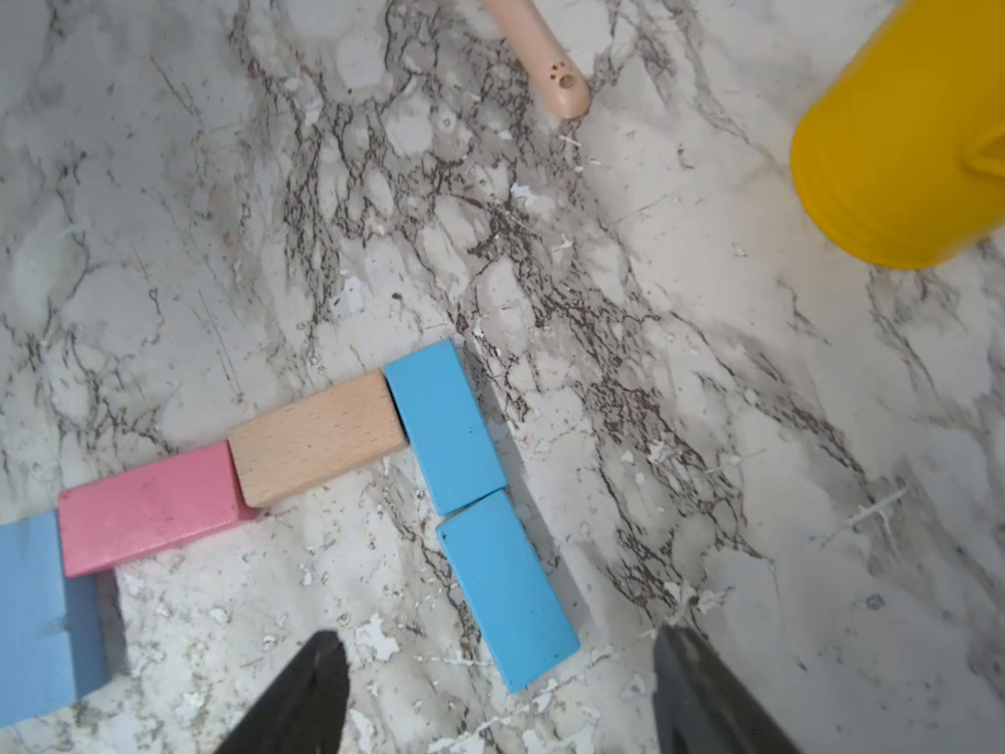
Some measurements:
Between the light-blue block at pixel [528, 634] and the blue block at pixel [437, 407], what's the distance? Give it in cm.
8.2
Between the tan block at pixel [335, 429] and the pink block at pixel [166, 503], what's the distance? Give it in cm.
6.3
Whats the length of the blue block at pixel [437, 407]
Give it in cm.
5.8
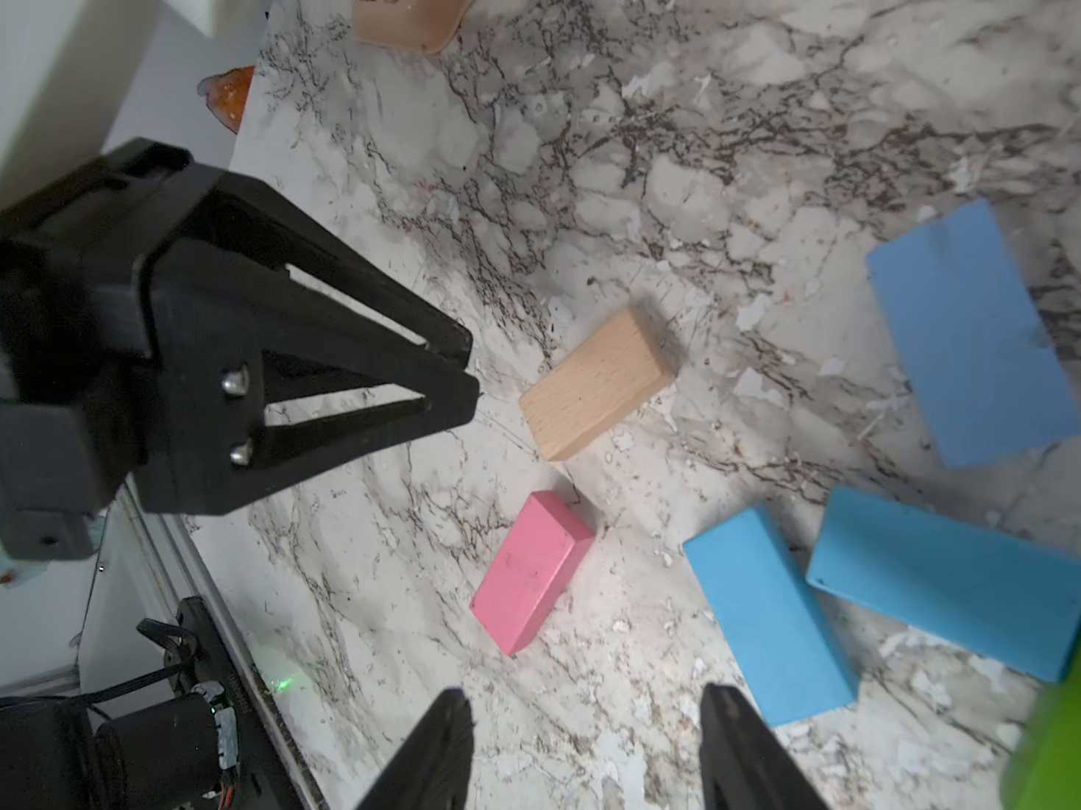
Between the light-blue block at pixel [794, 663] and the tan block at pixel [607, 378], what's the distance? Give it in cm.
10.7
Between the pink block at pixel [549, 538] and the blue block at pixel [985, 372], what's the distance? Give it in cm.
14.5
